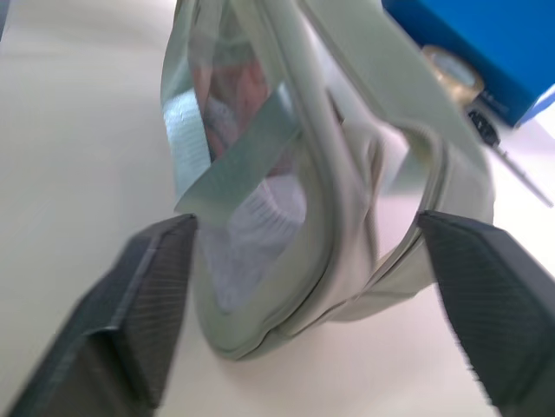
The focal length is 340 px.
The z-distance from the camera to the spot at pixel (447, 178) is 4.3 inches.
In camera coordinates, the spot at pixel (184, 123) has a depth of 8.3 inches.
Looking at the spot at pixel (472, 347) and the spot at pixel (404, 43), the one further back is the spot at pixel (404, 43).
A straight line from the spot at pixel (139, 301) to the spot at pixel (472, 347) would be 2.8 inches long.
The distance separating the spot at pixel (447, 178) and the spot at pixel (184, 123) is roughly 6.2 inches.
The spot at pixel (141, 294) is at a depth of 2.4 inches.
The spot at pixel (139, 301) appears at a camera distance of 2.4 inches.
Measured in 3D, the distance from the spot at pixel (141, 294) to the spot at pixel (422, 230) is 3.0 inches.
